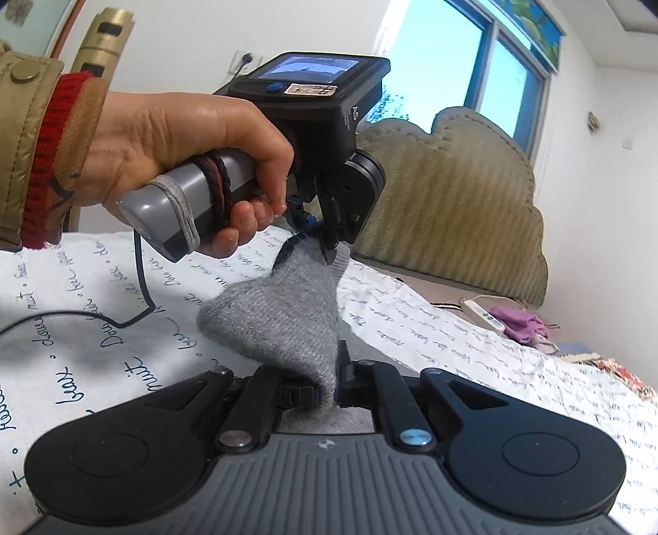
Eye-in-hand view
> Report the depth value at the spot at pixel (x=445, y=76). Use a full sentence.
The estimated depth of the spot at pixel (x=445, y=76) from the camera is 1.091 meters.
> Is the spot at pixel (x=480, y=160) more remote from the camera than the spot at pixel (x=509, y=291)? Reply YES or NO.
NO
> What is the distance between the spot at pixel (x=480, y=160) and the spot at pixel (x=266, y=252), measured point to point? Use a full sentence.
The segment joining the spot at pixel (x=480, y=160) and the spot at pixel (x=266, y=252) has a length of 1.090 meters.
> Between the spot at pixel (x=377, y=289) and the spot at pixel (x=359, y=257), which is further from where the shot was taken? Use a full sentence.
As for the spot at pixel (x=359, y=257) and the spot at pixel (x=377, y=289), the farther away is the spot at pixel (x=359, y=257).
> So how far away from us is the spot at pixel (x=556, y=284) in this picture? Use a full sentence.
The distance from the camera to the spot at pixel (x=556, y=284) is 1.726 meters.
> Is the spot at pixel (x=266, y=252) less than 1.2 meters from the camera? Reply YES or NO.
YES
